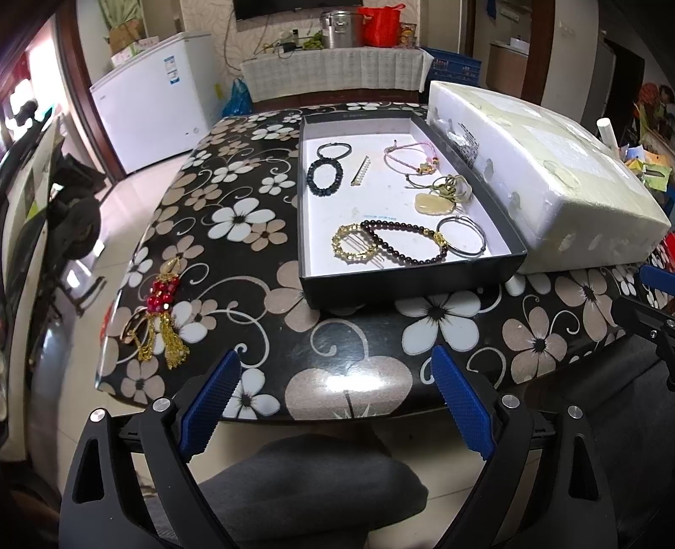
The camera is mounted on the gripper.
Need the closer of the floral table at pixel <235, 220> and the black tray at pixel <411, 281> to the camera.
The black tray
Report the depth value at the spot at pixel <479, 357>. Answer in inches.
6.2 inches
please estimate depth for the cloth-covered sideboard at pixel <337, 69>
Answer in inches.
48.3 inches
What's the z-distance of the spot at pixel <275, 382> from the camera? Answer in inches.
6.3 inches
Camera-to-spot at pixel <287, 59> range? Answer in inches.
44.6 inches
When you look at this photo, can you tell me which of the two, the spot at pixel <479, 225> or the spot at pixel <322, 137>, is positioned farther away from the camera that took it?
The spot at pixel <322, 137>
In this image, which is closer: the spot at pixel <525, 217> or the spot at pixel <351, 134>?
The spot at pixel <525, 217>
